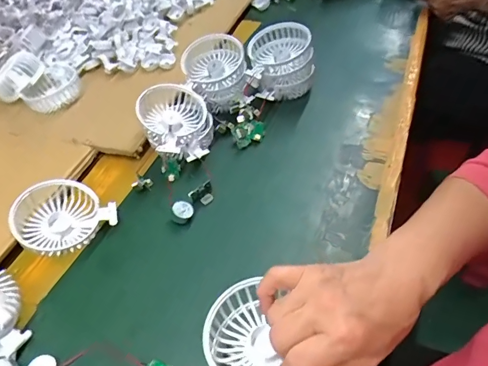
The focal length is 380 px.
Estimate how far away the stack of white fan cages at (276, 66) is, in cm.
55.2
